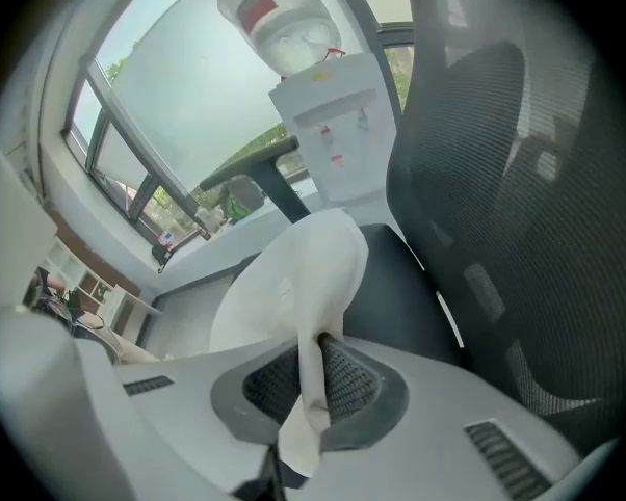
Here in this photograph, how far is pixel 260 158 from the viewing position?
27.4cm

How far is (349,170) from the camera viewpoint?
1.598ft

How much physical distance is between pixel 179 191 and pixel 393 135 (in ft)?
5.107

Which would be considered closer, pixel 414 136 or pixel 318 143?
pixel 414 136

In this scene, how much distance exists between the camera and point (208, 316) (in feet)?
3.920

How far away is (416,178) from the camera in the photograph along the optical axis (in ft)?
0.659

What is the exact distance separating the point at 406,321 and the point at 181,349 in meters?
1.863

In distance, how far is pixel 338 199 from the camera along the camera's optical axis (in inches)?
21.99

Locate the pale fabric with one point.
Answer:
(290, 279)

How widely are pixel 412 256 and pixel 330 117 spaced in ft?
1.368

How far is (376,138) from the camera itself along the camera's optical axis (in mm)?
392

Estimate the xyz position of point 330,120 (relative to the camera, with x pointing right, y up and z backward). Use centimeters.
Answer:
(4.8, 36.3, -36.3)

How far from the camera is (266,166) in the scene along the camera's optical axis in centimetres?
30.6

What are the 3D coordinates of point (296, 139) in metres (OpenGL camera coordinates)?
(-0.031, 0.212, -0.264)

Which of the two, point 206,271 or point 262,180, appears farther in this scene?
point 206,271

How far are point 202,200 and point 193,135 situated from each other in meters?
0.560

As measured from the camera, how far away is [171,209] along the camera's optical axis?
4.202 ft
